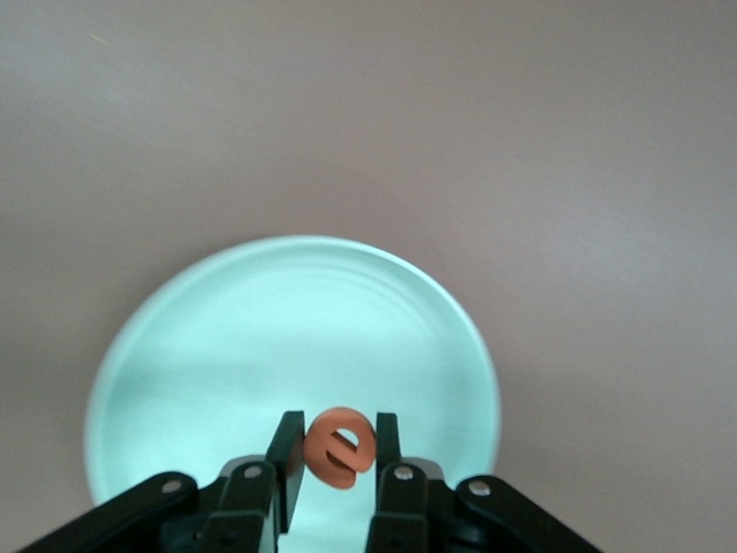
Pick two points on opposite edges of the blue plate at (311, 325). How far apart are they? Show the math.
True size ≈ 18.5 cm
Edges: (99, 374), (487, 354)
Apparent size = √((487 − 99)² + (374 − 354)²) = 389 px
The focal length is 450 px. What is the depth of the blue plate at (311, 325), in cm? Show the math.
Distance = focal length × true size / apparent size = 450 × 18.5 / 389 = 21.4 cm
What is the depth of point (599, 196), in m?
0.262
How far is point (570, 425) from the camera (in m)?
0.274
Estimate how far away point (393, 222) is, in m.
0.240
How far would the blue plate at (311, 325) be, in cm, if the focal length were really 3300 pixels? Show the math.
Distance = focal length × true size / apparent size = 3300 × 18.5 / 389 = 156.9 cm
